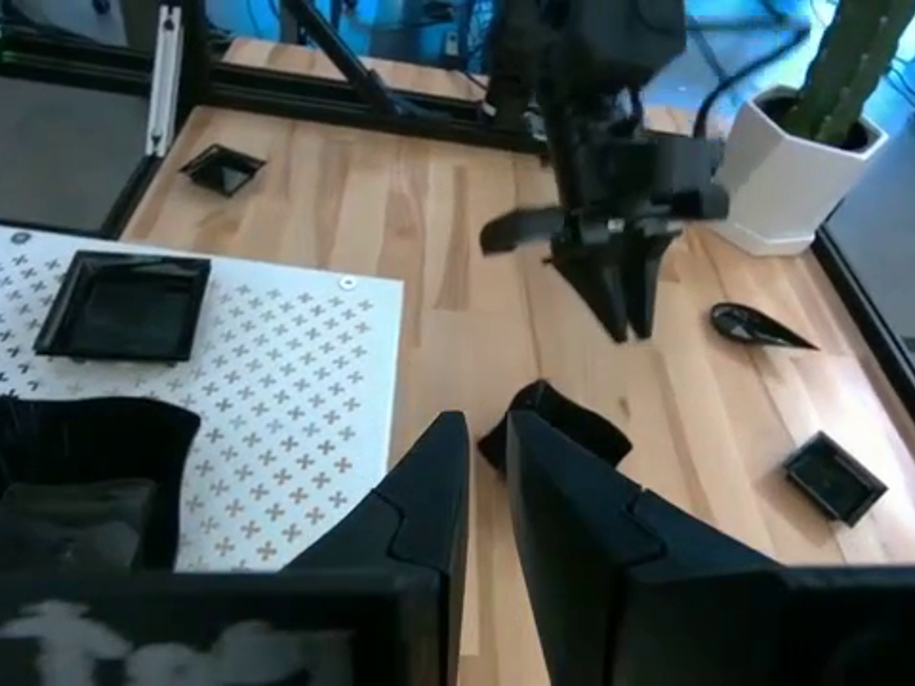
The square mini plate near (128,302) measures 62 mm across.
